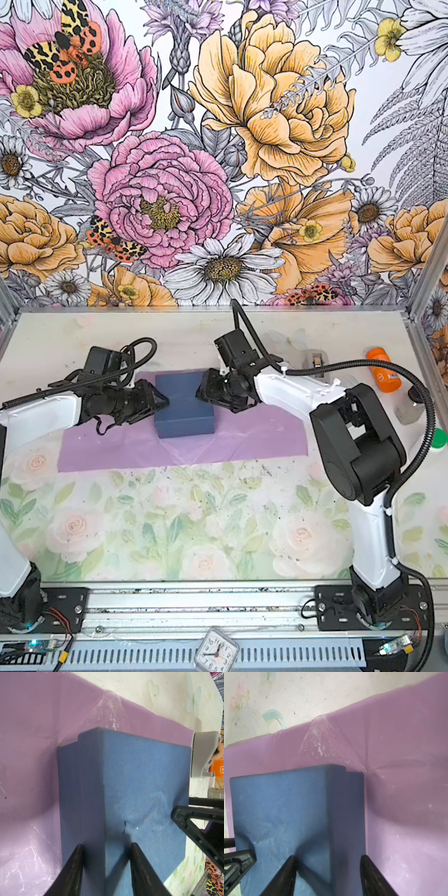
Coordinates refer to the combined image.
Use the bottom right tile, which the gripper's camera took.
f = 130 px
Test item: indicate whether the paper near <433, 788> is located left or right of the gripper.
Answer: Right.
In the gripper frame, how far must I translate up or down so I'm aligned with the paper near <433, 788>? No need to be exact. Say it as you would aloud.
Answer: Four centimetres up.
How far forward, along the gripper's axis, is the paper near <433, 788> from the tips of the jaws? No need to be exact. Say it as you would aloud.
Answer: Three centimetres.
